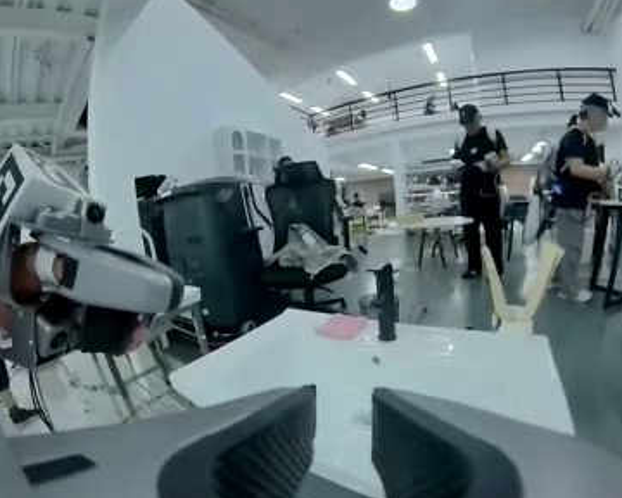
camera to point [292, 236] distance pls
From the viewpoint of this photo, point [292, 236] is 1.82 metres away.
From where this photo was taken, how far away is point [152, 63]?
The photo places point [152, 63] at a depth of 2.25 metres.
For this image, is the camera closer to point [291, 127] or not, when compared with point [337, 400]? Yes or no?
No
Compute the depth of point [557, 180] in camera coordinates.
Seen from the camera, point [557, 180] lies at a depth of 1.34 metres.
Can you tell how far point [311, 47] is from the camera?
Point [311, 47] is at a depth of 6.19 metres.
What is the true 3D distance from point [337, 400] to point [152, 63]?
The vector from point [337, 400] to point [152, 63] has a length of 3.33 metres.
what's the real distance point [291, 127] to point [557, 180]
Point [291, 127] and point [557, 180] sit about 3.79 metres from each other.
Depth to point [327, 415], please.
The depth of point [327, 415] is 0.37 metres.
